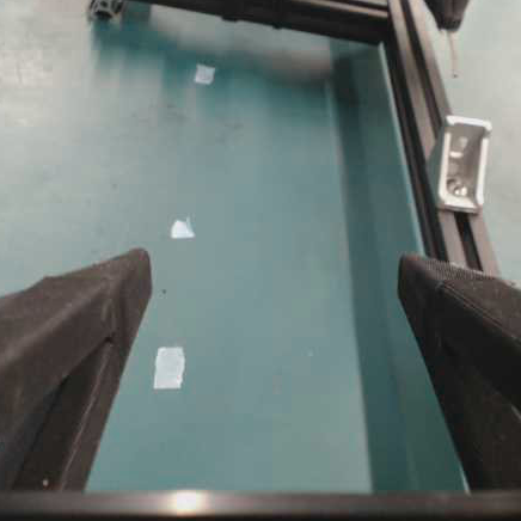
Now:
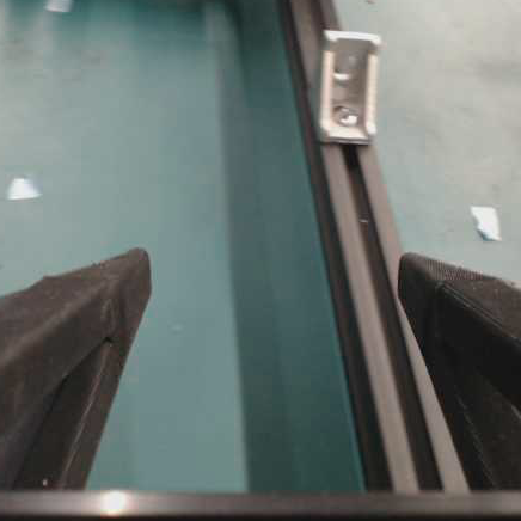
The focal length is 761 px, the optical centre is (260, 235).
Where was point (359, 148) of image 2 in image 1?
[470, 216]
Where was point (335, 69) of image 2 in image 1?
[450, 148]
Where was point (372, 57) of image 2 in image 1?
[484, 140]
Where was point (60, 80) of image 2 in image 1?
[207, 141]
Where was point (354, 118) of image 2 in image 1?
[465, 190]
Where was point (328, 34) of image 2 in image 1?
[447, 118]
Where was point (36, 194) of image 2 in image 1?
[191, 234]
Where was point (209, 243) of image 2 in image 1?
[334, 287]
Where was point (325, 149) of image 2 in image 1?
[441, 215]
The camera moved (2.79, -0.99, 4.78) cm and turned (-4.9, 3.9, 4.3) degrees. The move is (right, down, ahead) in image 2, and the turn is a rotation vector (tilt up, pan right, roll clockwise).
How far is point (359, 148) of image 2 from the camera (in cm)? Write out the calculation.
Match in image 1: (470, 216)
Lens distortion: small
With the camera's turn undone = (470, 216) rotated by (4.9, -3.9, -4.3) degrees = (412, 138)
Parallax in x = 412 - 359 = 53 px
Pixels from centre = 412 - 260 = 152 px
Depth = (focal length * move right - pixels from centre * move ahead) / parallax = (761 * 2.79 - 152 * 4.78) / 53 = (2123.19 - 726.56) / 53 = 1396.63 / 53 = 26.4 cm
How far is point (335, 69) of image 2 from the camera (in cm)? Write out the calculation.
Match in image 1: (450, 148)
Lens distortion: small
With the camera's turn undone = (450, 148) rotated by (4.9, -3.9, -4.3) degrees = (389, 71)
Parallax in x = 389 - 335 = 54 px
Pixels from centre = 389 - 260 = 129 px
Depth = (focal length * move right - pixels from centre * move ahead) / parallax = (761 * 2.79 - 129 * 4.78) / 54 = (2123.19 - 616.62) / 54 = 1506.57 / 54 = 27.9 cm
